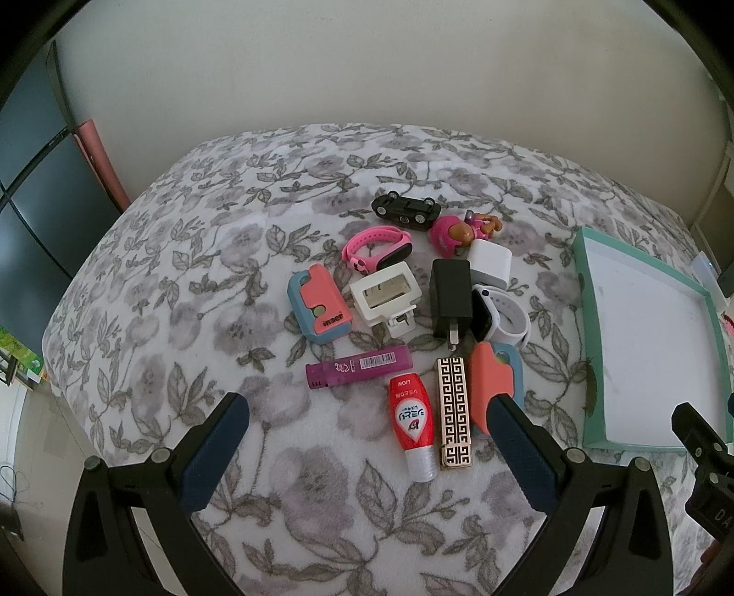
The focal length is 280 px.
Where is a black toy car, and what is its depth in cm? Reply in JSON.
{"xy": [416, 214], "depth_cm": 27.2}
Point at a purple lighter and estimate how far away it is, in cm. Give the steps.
Position in the image: (360, 367)
Endpoints: (307, 378), (411, 356)
Size in the image = √((411 − 307)² + (378 − 356)²) = 106 px
Actual size ≈ 8.1 cm
Distance = focal length × actual size / size in the image = 280 × 8.1 / 106 = 21.4 cm
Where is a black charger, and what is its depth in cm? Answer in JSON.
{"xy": [449, 274], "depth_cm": 21.0}
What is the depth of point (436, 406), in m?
0.197
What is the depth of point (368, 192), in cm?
33.5
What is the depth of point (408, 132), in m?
0.444
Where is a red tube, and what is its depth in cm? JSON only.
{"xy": [411, 412], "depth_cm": 17.9}
